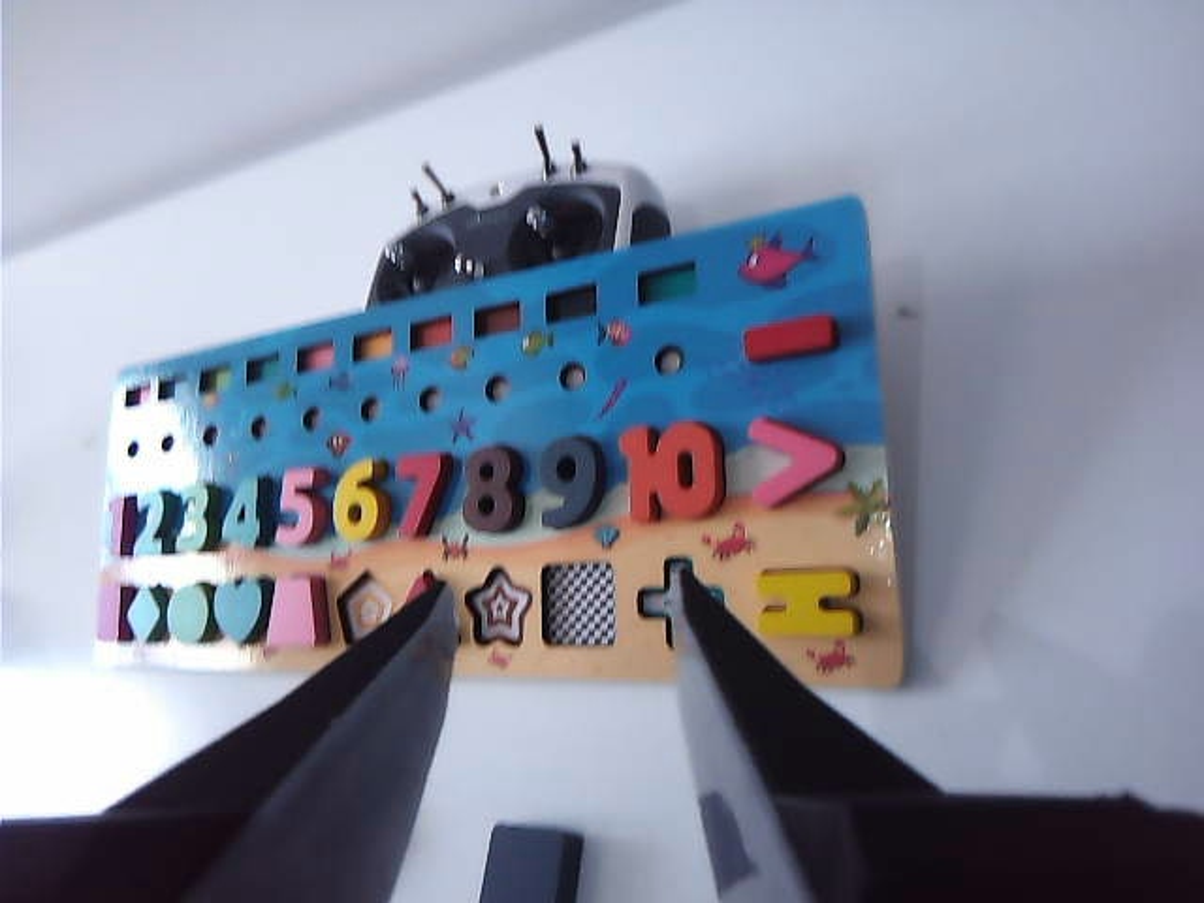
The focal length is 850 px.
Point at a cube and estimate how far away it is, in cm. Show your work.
Position in the image: (527, 866)
Endpoints: (486, 863), (580, 863)
Span in the image = 580 - 486 = 94 px
Physical span ~ 3.4 cm
Distance = focal length * physical span / span in the image = 850 * 3.4 / 94 = 30.7 cm
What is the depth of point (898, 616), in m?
0.280
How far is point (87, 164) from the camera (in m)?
0.768
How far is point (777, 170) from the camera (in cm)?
43.5
